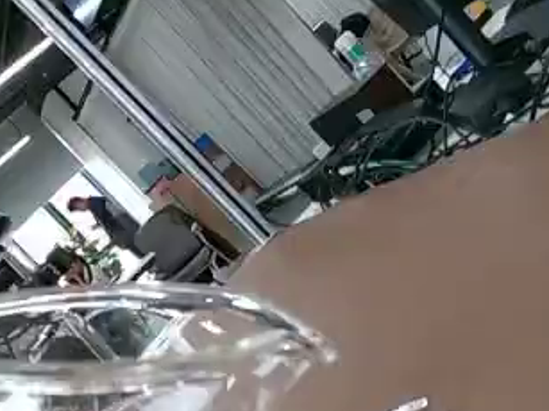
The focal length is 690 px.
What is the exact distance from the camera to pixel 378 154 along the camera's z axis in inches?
42.29

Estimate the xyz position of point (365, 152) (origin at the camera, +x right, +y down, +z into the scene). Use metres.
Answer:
(0.135, -0.079, 1.099)

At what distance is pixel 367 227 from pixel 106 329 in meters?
0.79

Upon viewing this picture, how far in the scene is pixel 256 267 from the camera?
1.25m

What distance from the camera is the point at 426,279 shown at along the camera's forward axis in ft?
2.13

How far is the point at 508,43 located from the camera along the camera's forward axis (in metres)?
1.08

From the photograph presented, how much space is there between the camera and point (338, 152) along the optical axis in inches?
48.93

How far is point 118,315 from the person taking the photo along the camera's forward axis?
0.15 meters

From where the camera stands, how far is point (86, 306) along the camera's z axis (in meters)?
0.15

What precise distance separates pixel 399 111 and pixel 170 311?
0.98 m

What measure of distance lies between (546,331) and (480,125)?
515 mm

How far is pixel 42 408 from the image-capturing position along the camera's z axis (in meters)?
0.10

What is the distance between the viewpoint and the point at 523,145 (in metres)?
0.75

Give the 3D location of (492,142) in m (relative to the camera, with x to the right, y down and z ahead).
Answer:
(0.242, -0.070, 0.832)

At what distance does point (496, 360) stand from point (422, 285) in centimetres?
18.8

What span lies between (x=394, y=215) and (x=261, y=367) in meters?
0.78

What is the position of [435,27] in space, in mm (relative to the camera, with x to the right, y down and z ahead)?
(246, -276, 1152)
